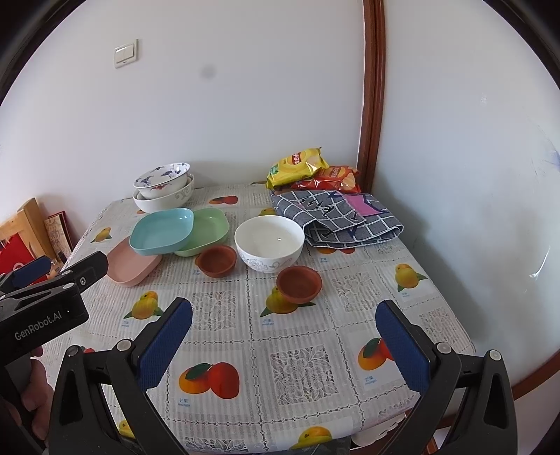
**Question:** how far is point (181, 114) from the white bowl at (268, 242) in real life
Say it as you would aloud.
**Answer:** fifty-one centimetres

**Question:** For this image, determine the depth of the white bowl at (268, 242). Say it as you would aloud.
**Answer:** forty-two centimetres

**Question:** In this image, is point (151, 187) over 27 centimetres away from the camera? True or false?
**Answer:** true

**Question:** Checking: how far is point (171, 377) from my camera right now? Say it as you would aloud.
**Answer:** twenty-two centimetres

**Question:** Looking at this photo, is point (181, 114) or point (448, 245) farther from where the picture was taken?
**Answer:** point (181, 114)

